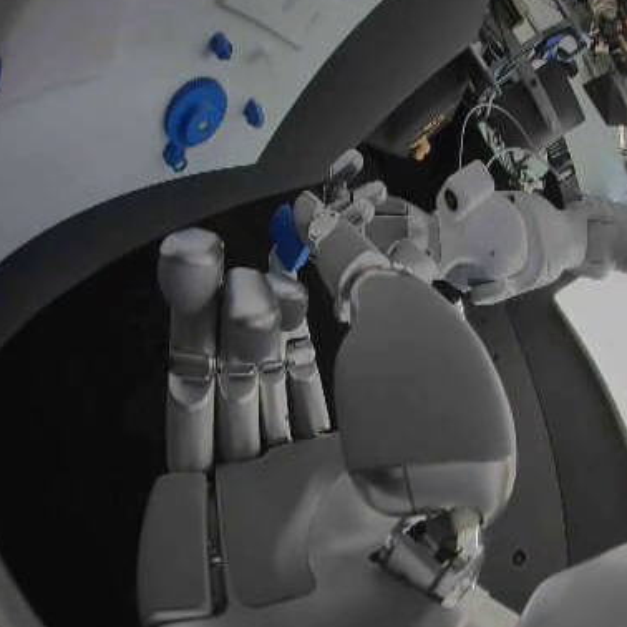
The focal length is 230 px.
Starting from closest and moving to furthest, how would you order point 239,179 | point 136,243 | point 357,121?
point 136,243, point 239,179, point 357,121

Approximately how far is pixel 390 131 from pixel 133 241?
1.34 meters

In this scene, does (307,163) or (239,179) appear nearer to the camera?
(239,179)

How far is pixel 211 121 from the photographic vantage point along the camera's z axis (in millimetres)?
162

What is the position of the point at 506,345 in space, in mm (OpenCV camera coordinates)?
(2076, 295, 1863)

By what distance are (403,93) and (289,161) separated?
343 millimetres

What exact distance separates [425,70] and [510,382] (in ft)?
7.74

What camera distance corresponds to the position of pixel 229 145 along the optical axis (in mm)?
239

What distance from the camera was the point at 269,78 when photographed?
18.5 centimetres

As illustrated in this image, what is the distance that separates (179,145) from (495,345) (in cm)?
285.3

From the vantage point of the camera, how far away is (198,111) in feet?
0.47

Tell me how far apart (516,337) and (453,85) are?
212.0cm

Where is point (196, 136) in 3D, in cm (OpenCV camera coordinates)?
(-10.6, -12.5, 16.3)

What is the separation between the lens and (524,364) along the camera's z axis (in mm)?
1600

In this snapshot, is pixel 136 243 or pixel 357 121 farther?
pixel 357 121

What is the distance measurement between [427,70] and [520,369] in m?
2.37

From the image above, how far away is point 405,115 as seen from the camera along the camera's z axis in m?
1.02

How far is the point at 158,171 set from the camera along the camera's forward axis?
0.602 feet

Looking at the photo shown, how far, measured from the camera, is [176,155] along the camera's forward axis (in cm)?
17.0

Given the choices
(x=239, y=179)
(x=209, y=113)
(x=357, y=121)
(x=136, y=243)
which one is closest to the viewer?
(x=209, y=113)

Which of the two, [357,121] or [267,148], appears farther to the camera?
[357,121]

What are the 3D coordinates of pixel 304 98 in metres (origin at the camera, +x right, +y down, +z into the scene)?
(-0.017, -0.243, 0.263)

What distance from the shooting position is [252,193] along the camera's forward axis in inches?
16.72
